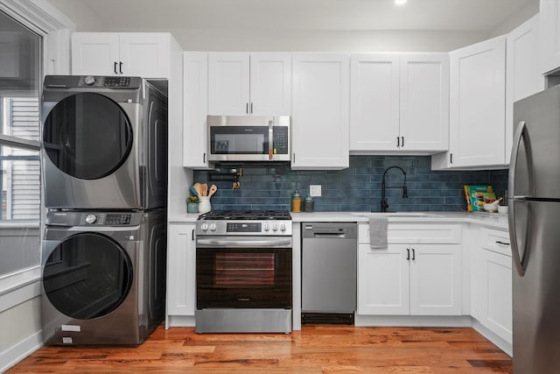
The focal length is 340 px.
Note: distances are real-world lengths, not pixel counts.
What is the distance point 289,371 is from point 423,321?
1.29 m

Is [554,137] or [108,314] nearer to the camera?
[554,137]

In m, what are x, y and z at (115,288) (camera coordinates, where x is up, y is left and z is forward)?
(-0.71, 1.15, 2.35)

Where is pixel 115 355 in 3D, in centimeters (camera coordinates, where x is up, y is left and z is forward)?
(-114, 111, 228)

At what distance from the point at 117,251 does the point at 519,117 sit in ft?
8.38

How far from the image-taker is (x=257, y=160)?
2.93m

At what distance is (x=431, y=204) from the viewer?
334 centimetres

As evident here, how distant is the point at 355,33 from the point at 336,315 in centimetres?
265

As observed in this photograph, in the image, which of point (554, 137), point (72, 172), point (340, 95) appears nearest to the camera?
point (554, 137)

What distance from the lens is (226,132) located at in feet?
9.45

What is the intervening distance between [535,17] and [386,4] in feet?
3.56

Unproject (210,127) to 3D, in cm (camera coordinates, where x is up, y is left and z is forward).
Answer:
(51, 59, 287)

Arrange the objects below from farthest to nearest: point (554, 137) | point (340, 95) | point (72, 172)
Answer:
point (340, 95) > point (72, 172) > point (554, 137)

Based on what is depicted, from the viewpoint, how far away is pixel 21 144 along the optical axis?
7.57ft

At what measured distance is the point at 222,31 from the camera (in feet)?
11.0

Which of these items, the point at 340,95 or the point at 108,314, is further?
the point at 340,95

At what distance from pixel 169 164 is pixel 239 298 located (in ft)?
3.86

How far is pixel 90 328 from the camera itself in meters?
2.34

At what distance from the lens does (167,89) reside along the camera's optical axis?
2.88 m

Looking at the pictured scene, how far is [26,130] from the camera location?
2375mm

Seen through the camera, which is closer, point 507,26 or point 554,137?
point 554,137

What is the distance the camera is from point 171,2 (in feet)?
9.41

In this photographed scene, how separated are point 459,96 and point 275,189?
1.83 meters
